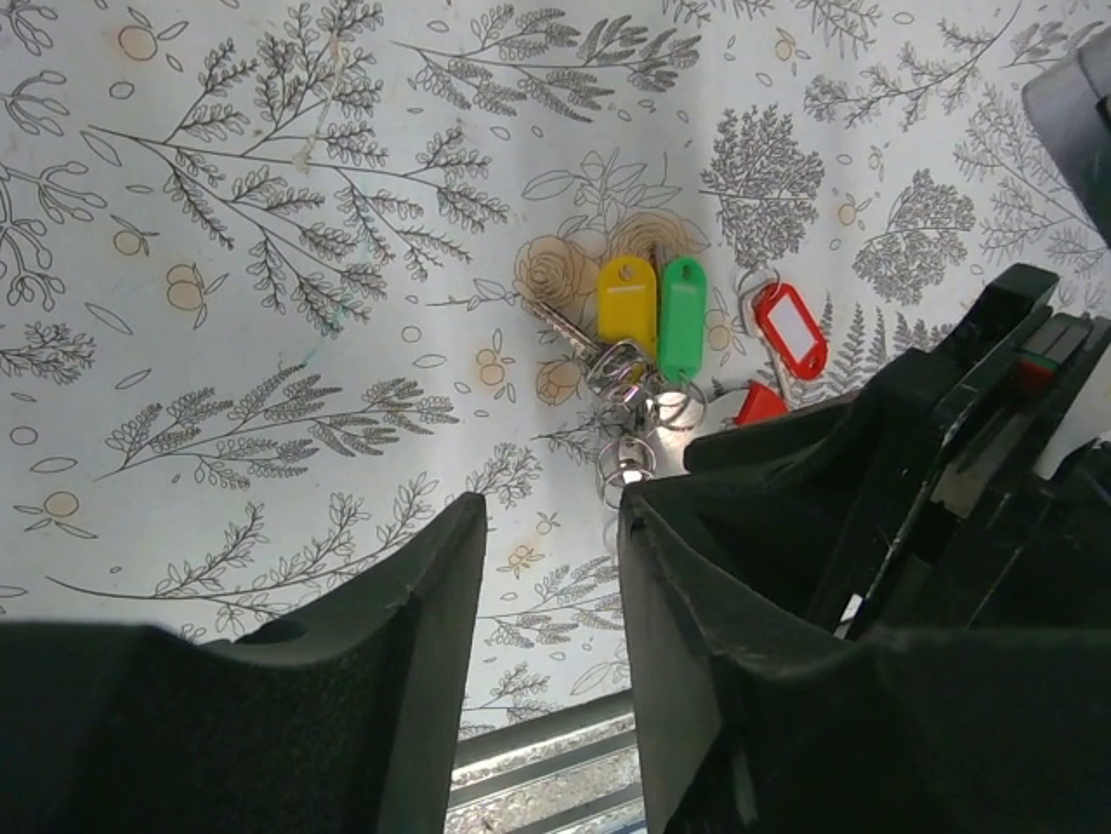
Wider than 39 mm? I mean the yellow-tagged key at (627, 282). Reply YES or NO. NO
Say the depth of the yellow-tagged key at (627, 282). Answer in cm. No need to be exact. 24 cm, roughly.
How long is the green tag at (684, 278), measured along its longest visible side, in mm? Looks like 48 mm.
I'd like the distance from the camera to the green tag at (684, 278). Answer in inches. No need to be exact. Approximately 10 in.
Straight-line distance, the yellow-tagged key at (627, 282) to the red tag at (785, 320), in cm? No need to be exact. They're about 8 cm apart.
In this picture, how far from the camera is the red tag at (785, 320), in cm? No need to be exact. Maybe 28 cm.
